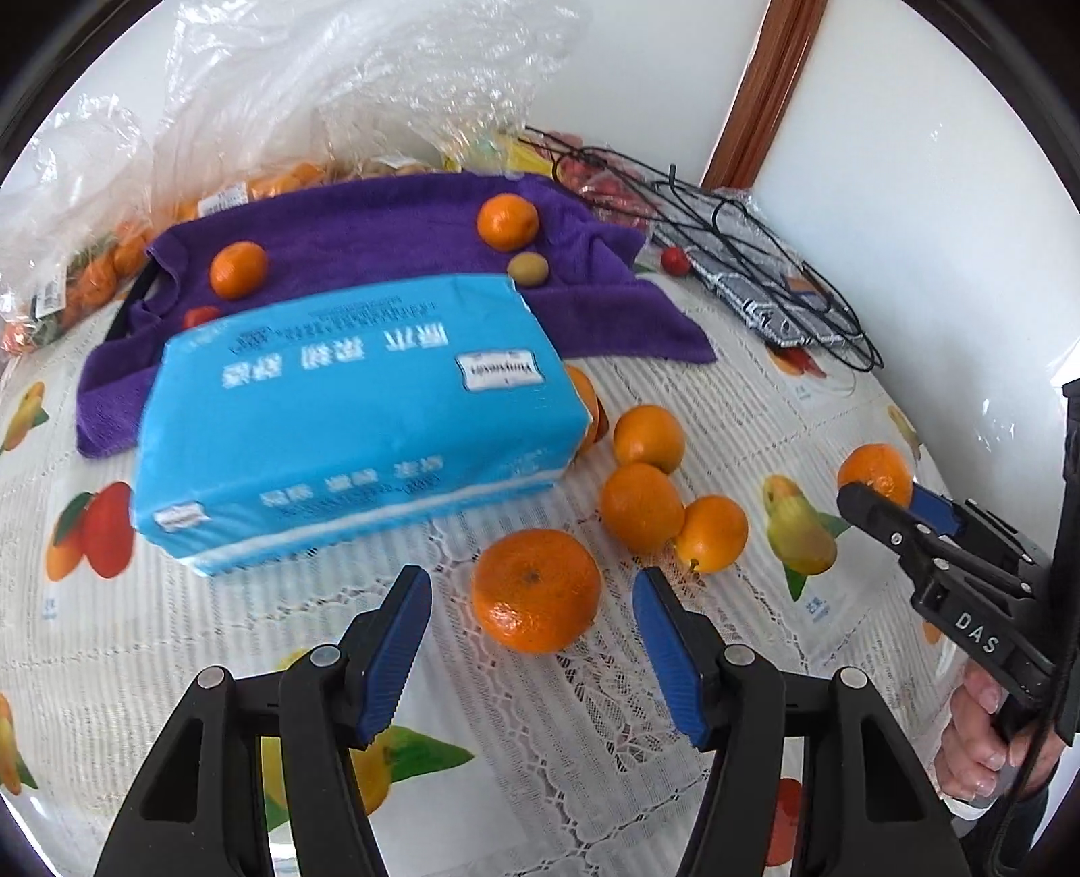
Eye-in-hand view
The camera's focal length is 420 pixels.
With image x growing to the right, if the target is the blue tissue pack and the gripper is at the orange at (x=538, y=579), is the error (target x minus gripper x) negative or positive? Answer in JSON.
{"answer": "negative"}
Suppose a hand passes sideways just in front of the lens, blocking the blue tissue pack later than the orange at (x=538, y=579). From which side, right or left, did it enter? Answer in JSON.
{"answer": "right"}
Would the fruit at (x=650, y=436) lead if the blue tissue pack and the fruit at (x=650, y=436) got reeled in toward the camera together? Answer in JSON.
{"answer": "no"}
